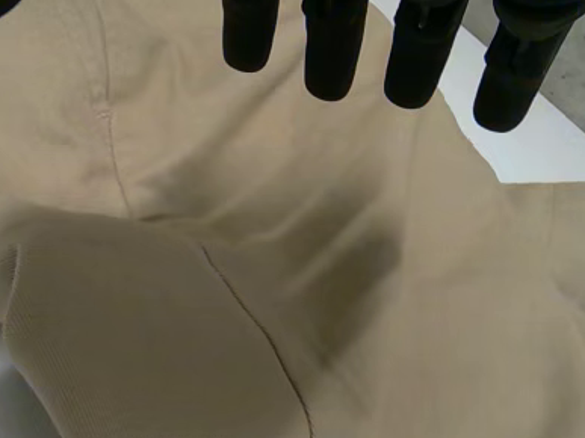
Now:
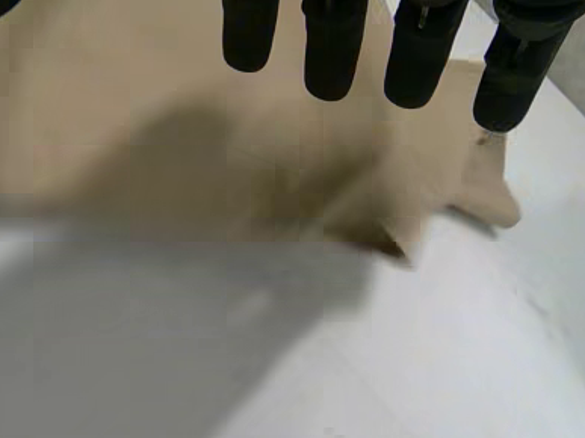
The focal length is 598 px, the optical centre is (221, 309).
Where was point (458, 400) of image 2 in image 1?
out of view
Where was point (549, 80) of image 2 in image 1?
out of view
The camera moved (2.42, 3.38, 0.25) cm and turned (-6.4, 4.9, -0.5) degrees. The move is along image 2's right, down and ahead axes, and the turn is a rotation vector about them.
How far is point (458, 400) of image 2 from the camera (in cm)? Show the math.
In image 1: out of view, so can't triangulate
Depth by eye ≈ 26.9 cm
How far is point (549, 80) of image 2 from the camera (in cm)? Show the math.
In image 1: out of view, so can't triangulate
Depth by eye ≈ 61.8 cm
